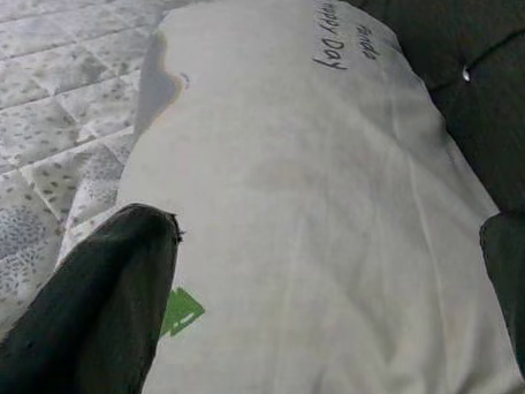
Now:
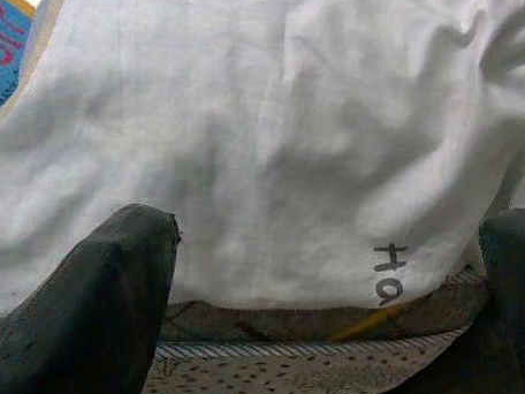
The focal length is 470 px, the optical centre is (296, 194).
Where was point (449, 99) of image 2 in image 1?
out of view
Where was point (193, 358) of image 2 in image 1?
out of view
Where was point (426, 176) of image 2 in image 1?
out of view
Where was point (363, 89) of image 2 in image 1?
out of view
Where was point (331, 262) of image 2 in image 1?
out of view
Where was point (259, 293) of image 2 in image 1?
out of view
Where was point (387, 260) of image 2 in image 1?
out of view
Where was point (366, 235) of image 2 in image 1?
out of view
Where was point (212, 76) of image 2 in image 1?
out of view
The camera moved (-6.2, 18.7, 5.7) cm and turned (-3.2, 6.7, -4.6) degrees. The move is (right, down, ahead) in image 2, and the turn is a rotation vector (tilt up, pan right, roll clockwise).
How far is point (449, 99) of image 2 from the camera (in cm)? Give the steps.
Same point in image 1: out of view, so can't triangulate
Depth by eye ≈ 21.2 cm
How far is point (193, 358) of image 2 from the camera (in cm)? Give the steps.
Same point in image 1: out of view, so can't triangulate
Depth by eye ≈ 29.8 cm
